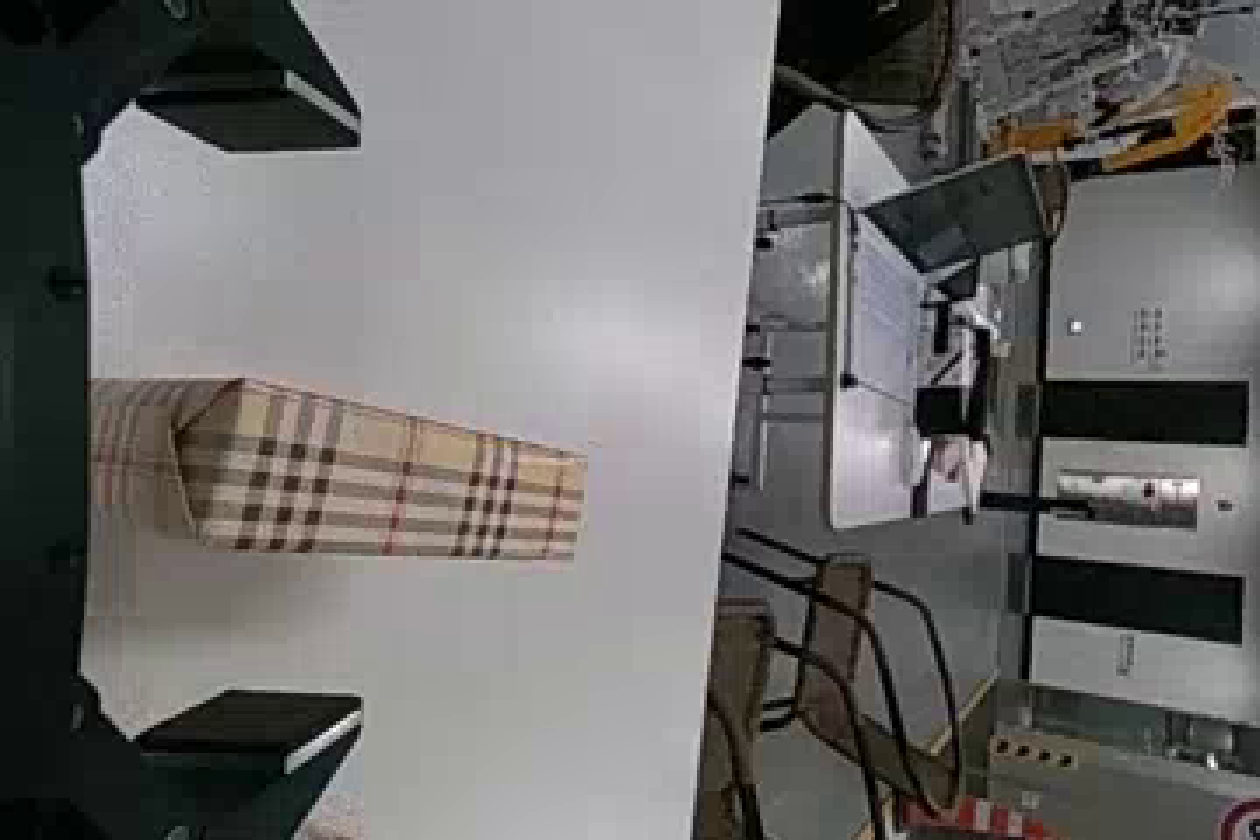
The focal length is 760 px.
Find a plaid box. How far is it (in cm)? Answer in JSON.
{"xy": [267, 467], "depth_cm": 13.9}
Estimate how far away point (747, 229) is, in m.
0.55
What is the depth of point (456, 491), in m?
0.18
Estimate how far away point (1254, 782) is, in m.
6.61
